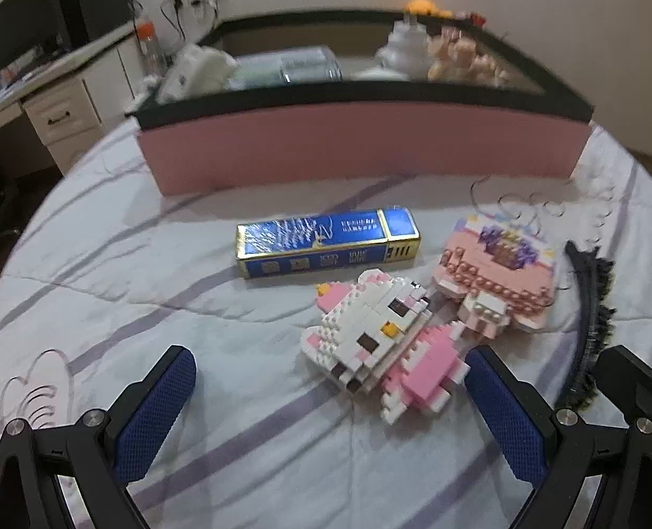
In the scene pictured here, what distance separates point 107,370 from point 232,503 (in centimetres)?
7.3

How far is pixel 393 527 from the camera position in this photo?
0.247 feet

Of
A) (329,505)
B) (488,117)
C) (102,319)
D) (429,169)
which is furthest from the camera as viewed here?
(429,169)

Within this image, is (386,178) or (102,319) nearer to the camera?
(102,319)

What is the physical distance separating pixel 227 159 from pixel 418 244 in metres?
0.104

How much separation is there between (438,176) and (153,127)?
15.6cm

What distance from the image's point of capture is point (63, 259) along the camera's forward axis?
0.142 m

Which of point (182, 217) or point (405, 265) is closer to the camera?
point (405, 265)

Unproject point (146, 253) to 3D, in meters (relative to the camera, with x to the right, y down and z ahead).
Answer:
(-0.088, -0.005, 0.144)

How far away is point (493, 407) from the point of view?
83mm

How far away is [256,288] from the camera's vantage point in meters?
0.131

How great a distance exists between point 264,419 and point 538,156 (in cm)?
20.2

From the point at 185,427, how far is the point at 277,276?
0.233 feet

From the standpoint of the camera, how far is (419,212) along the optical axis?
0.509ft

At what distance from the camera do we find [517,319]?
10.2 cm

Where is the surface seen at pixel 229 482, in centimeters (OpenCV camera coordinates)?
(-3.1, 7.1, 8.5)

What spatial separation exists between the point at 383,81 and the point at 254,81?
0.347 ft

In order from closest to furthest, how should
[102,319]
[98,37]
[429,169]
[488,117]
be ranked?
[102,319]
[488,117]
[429,169]
[98,37]

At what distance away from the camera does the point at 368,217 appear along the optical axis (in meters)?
0.138

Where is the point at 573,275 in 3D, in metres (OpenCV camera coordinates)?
(0.122, 0.006, 0.127)

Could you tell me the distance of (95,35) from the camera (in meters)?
0.670

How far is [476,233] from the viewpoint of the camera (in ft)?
0.395
